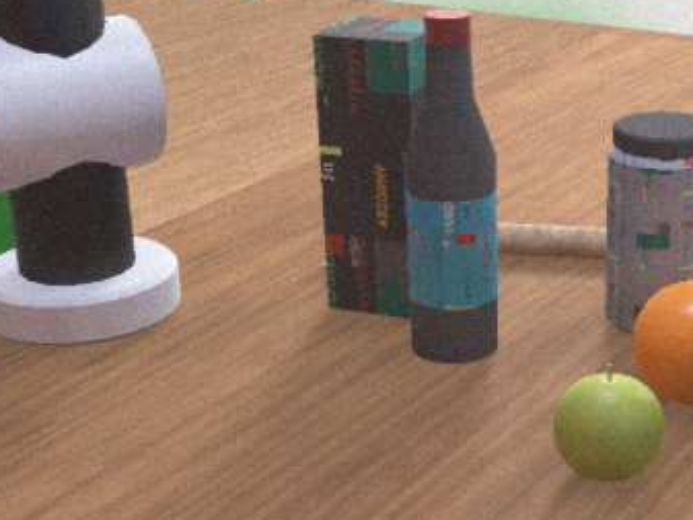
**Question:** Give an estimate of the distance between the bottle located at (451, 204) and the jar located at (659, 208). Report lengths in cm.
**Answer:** Around 14.3cm, point to point.

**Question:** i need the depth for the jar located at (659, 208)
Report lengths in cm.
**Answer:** Around 96.1cm.

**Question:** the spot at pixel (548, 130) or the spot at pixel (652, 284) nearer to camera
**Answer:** The spot at pixel (652, 284) is closest.

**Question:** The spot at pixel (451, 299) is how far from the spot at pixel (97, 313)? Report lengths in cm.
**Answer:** 24.8cm

